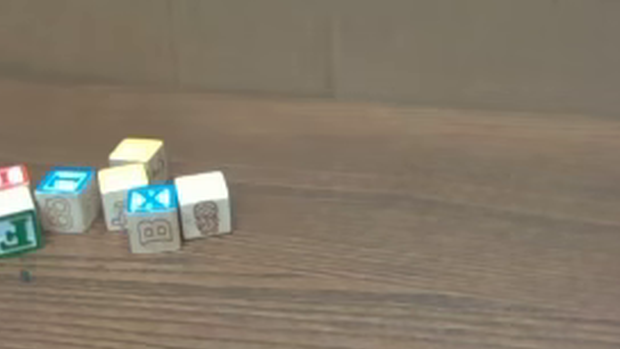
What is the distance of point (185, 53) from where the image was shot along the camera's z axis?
671mm

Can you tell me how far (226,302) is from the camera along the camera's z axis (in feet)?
1.345

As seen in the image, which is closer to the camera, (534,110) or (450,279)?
(450,279)

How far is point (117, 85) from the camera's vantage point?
27.60 inches

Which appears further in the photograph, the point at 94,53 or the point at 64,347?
the point at 94,53

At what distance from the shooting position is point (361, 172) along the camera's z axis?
0.533m

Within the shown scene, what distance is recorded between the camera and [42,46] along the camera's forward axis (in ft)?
2.347

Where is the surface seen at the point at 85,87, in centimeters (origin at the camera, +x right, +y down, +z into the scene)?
(-21.5, -8.3, 69.6)

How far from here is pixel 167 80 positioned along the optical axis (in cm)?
69.1

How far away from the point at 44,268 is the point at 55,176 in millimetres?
64

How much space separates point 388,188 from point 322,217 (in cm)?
5.8

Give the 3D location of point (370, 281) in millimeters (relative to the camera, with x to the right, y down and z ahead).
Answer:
(34, 60, 423)

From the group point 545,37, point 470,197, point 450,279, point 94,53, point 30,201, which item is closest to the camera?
point 450,279

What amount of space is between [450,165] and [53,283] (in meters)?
0.282

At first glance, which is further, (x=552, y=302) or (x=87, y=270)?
(x=87, y=270)

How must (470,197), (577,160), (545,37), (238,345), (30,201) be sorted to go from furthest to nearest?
(545,37) > (577,160) > (470,197) > (30,201) > (238,345)

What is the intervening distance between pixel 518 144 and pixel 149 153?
273 millimetres

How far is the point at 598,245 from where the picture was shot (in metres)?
0.446

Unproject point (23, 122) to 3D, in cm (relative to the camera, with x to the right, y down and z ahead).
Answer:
(-24.8, -4.6, 63.1)

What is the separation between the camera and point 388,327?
388 mm

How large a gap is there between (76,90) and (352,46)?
0.267 meters

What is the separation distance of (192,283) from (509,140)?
277 millimetres

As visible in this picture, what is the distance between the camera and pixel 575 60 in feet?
1.910
